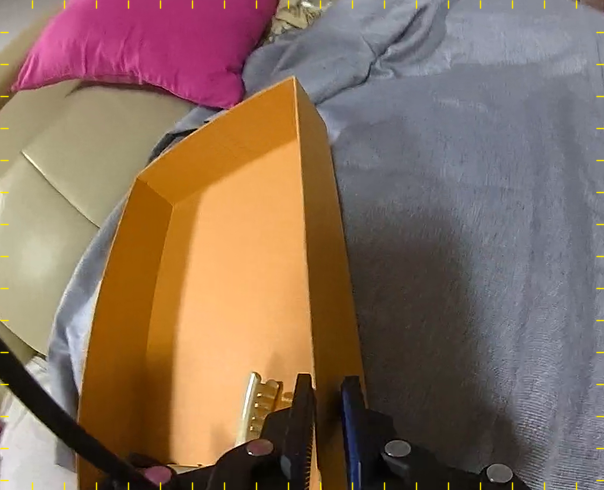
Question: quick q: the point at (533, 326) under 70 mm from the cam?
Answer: no

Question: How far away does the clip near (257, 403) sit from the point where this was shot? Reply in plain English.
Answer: By my estimate, the clip near (257, 403) is 164 mm from the camera.

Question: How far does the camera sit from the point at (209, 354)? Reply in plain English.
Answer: Seen from the camera, the point at (209, 354) lies at a depth of 216 mm.

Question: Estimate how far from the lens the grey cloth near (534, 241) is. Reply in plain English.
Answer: By my estimate, the grey cloth near (534, 241) is 162 mm from the camera.

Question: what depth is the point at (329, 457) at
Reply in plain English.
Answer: The camera is separated from the point at (329, 457) by 98 mm.

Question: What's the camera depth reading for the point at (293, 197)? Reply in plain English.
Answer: Looking through the camera, the point at (293, 197) is about 259 mm away.

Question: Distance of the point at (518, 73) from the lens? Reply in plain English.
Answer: The distance between the lens and the point at (518, 73) is 293 mm.

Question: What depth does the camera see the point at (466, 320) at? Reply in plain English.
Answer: By my estimate, the point at (466, 320) is 155 mm from the camera.

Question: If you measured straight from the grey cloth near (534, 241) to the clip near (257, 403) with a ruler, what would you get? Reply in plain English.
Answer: The straight-line distance between the grey cloth near (534, 241) and the clip near (257, 403) is 187 mm.

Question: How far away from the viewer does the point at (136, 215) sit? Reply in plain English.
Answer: From the viewpoint of this photo, the point at (136, 215) is 306 mm away.

